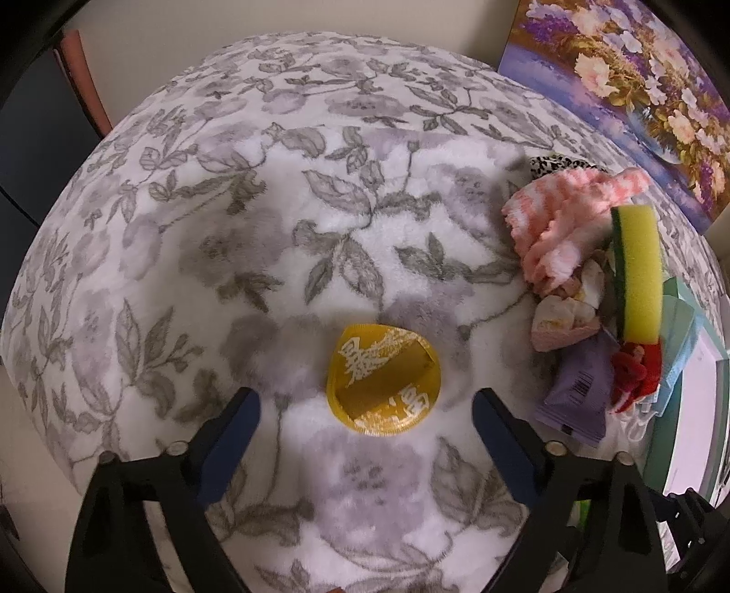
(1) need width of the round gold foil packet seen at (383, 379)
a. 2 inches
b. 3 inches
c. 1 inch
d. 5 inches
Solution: a
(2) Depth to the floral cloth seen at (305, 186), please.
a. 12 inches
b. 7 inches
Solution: b
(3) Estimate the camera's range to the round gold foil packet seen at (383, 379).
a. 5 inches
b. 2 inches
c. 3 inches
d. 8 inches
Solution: a
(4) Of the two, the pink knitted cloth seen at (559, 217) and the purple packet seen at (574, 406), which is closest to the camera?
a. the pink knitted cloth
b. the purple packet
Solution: b
